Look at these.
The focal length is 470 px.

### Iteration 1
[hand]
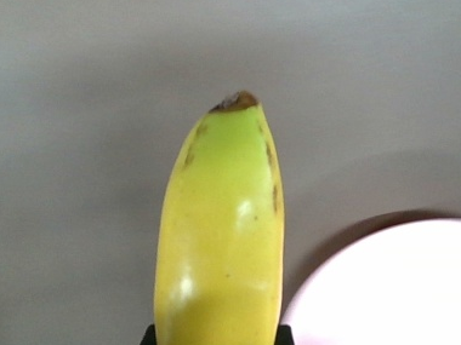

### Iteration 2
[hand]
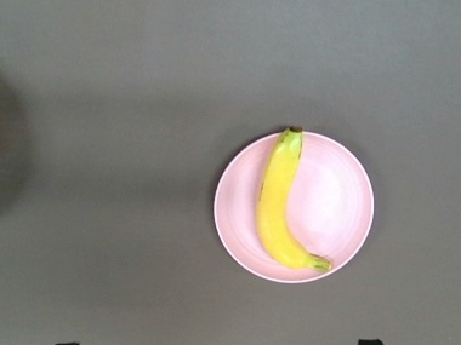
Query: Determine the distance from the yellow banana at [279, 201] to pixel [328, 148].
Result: 8.7 centimeters
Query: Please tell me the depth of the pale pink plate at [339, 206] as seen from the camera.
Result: 58.6 centimeters
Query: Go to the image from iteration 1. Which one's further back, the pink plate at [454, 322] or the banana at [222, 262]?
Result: The pink plate
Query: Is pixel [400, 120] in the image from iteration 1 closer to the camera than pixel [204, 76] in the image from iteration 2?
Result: Yep
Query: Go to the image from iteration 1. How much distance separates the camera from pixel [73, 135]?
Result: 30.5 centimeters
